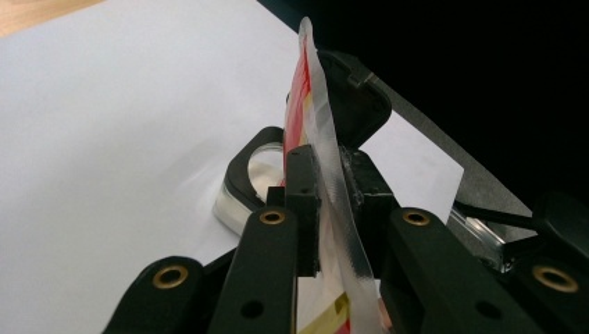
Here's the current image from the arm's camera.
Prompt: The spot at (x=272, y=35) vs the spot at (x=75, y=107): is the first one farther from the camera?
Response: Yes.

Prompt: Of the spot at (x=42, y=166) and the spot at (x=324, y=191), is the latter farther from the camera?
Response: No.

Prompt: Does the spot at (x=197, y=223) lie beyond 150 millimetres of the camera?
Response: Yes.

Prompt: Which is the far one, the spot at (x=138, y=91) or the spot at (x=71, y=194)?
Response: The spot at (x=138, y=91).

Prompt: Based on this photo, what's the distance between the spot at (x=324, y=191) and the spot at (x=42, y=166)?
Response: 279 millimetres.

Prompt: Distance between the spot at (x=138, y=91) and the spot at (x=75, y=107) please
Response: 60 millimetres.

